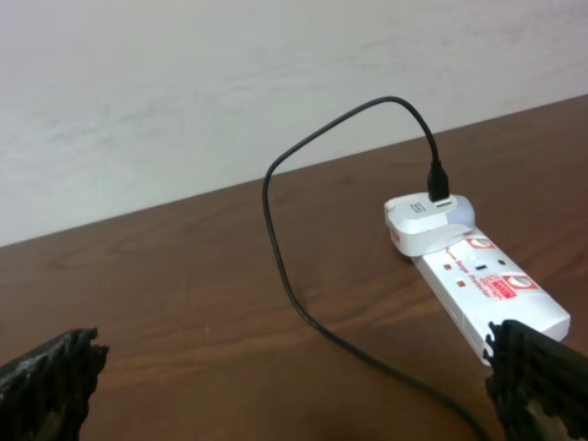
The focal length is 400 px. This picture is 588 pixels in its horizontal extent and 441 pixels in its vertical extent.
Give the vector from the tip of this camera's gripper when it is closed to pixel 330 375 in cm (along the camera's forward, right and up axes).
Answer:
(19.5, 2.9, -7.9)

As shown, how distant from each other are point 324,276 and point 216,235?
0.572 ft

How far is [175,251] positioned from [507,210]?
1.246 ft

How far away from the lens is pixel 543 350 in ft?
0.257

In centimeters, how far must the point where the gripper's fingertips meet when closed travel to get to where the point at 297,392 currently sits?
20.9

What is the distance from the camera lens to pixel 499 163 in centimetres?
49.7

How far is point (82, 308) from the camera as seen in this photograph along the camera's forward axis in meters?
0.435

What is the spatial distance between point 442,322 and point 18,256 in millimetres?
598

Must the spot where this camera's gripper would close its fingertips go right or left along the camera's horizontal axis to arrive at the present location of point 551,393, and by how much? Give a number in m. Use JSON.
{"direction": "right", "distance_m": 0.049}

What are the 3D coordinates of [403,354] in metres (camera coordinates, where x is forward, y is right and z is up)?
(0.291, 0.080, -0.098)

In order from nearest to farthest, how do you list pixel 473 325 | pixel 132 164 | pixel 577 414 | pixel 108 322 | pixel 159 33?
pixel 577 414
pixel 473 325
pixel 108 322
pixel 159 33
pixel 132 164

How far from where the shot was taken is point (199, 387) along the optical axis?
1.008ft

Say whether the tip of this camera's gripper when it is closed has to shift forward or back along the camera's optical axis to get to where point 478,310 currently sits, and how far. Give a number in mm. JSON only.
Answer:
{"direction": "forward", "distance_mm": 186}

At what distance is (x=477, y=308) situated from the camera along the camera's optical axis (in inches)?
11.14

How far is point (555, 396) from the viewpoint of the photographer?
7.2 cm

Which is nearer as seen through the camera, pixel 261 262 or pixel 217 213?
pixel 261 262

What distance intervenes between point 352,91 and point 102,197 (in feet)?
1.353

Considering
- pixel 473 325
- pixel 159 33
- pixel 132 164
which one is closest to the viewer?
pixel 473 325

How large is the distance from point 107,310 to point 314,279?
0.226 metres

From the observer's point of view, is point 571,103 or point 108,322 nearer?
point 108,322

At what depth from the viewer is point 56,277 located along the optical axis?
1.663ft

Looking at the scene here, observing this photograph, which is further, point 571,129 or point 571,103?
point 571,103

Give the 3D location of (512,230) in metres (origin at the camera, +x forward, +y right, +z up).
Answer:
(0.386, 0.210, -0.010)

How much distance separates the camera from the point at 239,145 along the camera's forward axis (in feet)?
1.956

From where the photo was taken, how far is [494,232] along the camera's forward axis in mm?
390

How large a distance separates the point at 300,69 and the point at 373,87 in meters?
0.111

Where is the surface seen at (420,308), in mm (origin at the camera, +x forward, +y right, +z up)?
(325, 103, -71)
